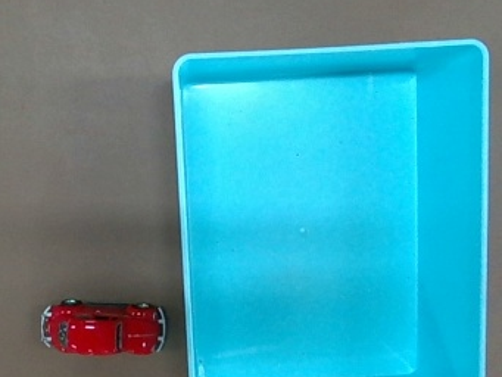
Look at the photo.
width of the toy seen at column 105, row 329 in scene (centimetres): 4.7
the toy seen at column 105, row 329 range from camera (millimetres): 514
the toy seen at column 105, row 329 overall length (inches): 4.6
